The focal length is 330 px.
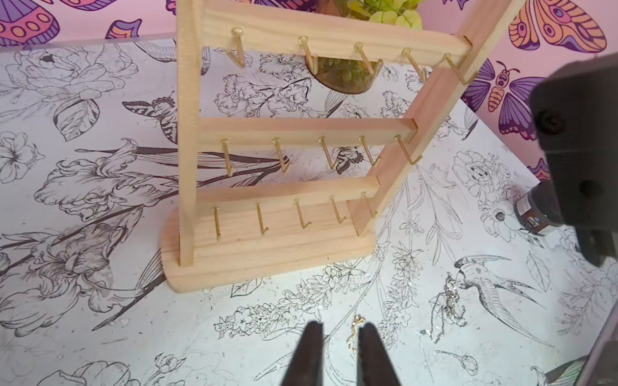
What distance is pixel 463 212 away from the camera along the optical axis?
0.522 metres

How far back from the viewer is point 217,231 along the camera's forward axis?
1.021 feet

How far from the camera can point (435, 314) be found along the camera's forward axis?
418 millimetres

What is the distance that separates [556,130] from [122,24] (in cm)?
62.1

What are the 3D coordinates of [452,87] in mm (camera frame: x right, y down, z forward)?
(122, -84, 262)

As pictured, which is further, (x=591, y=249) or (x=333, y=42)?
(x=333, y=42)

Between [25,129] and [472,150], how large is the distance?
67.4cm

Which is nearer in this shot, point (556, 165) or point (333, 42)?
point (556, 165)

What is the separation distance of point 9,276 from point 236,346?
0.210 m

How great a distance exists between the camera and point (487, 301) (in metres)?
0.447

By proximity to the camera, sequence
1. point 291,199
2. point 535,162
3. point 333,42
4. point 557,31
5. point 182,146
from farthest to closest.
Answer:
point 535,162
point 557,31
point 291,199
point 182,146
point 333,42

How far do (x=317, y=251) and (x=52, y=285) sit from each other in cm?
25.3

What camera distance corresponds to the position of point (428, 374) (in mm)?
380

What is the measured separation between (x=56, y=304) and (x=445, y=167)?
1.772 ft

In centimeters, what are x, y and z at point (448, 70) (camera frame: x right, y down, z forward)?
(11.9, -9.8, 26.1)

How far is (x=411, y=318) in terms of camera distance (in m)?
0.408

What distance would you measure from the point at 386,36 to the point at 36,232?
0.373 m

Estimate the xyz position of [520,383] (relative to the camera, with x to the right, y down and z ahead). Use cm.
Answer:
(25.8, 21.5, 40.0)

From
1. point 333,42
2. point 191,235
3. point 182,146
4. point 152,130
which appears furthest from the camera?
point 152,130

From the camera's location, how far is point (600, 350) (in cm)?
45.1

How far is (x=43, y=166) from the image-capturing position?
0.392 metres

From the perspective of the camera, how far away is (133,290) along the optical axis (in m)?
0.353

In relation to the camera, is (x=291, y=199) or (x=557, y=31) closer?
(x=291, y=199)
